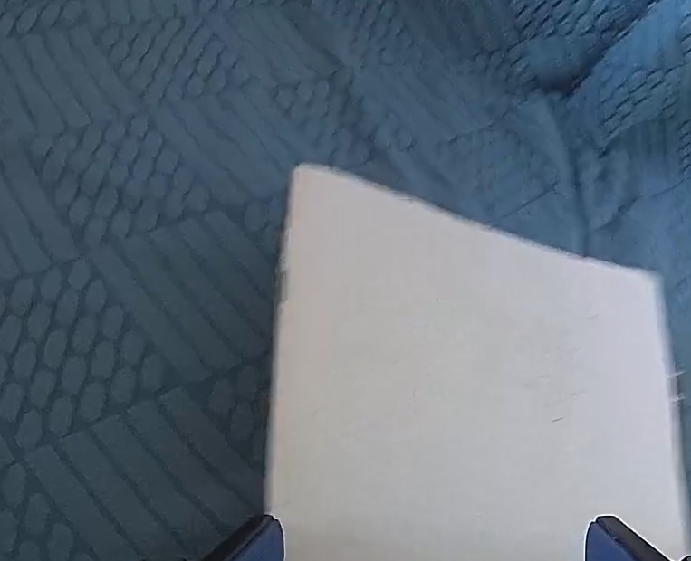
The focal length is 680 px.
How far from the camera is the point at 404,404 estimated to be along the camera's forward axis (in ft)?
0.675

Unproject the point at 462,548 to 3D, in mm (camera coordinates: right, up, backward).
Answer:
(34, -80, -191)

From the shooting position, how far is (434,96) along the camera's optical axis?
1.198 ft

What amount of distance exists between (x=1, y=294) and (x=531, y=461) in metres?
0.192

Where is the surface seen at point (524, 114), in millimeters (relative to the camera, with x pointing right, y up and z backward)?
(105, 102, -392)

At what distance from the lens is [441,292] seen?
0.233m

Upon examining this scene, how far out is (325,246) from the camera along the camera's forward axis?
221 mm

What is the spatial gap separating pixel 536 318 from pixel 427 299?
4.8 cm

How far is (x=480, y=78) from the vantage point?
392mm

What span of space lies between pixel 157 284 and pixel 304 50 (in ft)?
0.526

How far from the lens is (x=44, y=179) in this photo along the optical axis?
24.4cm

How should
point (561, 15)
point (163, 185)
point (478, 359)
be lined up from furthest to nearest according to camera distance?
point (561, 15) → point (163, 185) → point (478, 359)

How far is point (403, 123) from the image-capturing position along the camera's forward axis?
0.344m

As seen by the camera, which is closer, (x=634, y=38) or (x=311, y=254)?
(x=311, y=254)

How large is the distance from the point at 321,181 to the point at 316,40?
14.8 cm

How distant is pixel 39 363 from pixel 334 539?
0.115m

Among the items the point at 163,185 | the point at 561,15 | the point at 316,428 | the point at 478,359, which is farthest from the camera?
the point at 561,15

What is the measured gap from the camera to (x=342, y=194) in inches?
9.24

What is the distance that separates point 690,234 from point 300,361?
0.338 m

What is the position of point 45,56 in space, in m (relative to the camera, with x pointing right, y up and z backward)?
(-0.136, 0.103, -0.272)

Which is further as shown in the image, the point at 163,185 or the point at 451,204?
the point at 451,204

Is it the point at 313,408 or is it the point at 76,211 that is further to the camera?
the point at 76,211

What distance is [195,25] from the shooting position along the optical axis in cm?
31.8
